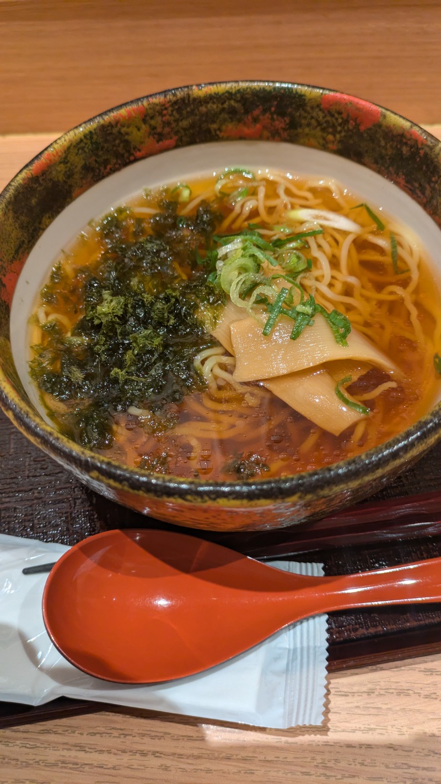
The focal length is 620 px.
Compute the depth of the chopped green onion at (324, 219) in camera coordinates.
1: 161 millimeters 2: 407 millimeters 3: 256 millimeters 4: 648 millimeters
3
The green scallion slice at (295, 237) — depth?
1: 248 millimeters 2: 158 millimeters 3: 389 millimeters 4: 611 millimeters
1
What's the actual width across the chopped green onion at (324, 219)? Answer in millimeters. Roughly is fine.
7 millimeters.
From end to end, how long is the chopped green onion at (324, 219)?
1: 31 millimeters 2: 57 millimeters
1
